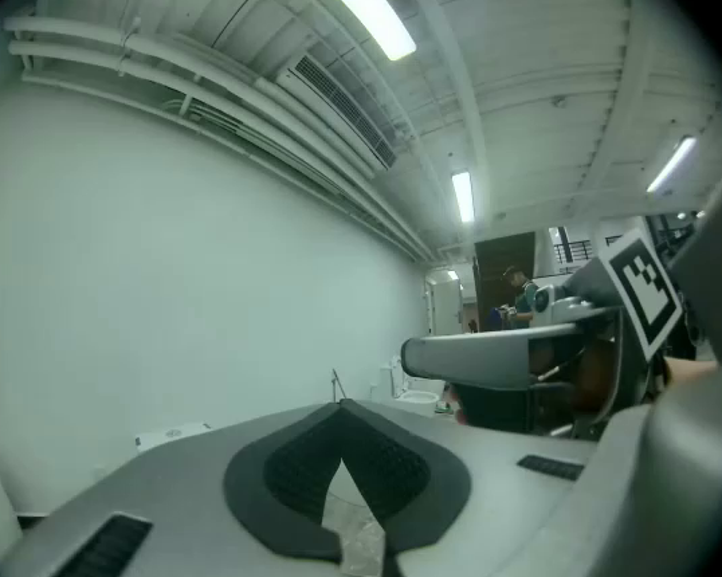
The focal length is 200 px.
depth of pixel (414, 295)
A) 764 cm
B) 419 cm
B

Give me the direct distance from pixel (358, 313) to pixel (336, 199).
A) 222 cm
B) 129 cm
B

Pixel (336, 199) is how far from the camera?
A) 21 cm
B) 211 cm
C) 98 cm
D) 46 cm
B

